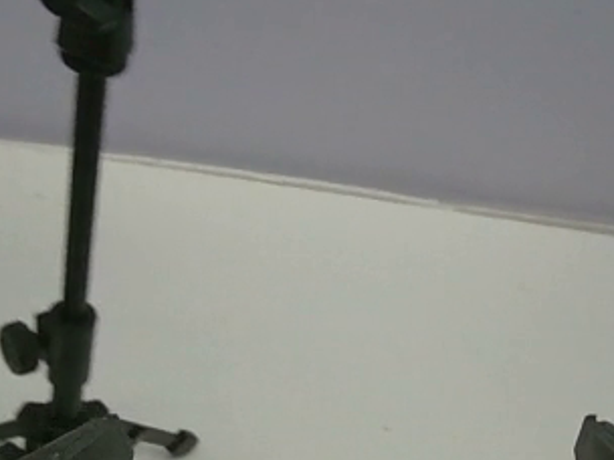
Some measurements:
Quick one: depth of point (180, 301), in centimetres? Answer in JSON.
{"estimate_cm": 58.7}
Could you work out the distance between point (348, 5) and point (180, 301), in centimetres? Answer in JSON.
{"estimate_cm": 27.2}
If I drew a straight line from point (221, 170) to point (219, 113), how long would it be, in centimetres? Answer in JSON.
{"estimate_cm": 5.2}
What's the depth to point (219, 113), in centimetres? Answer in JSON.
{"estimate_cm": 70.5}
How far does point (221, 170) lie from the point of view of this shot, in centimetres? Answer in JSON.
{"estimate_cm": 72.8}
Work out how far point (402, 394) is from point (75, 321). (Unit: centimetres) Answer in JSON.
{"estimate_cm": 30.6}
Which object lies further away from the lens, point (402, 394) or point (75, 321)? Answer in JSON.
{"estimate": "point (402, 394)"}
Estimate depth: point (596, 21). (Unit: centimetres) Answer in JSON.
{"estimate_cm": 69.8}
